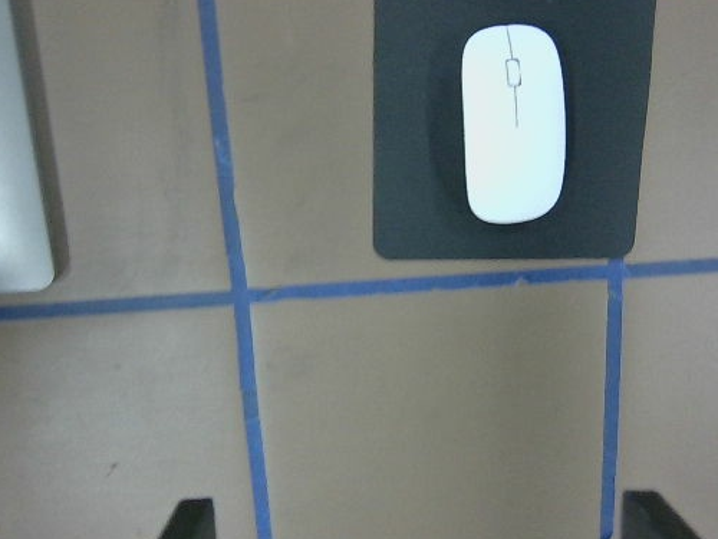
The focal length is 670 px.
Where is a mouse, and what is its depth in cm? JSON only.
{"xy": [513, 99], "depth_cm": 37.1}
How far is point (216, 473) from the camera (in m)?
0.444
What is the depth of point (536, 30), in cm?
37.5
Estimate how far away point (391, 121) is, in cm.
39.6
